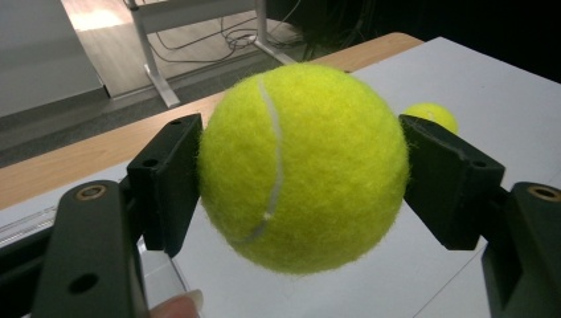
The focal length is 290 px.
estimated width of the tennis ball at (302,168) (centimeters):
6.9
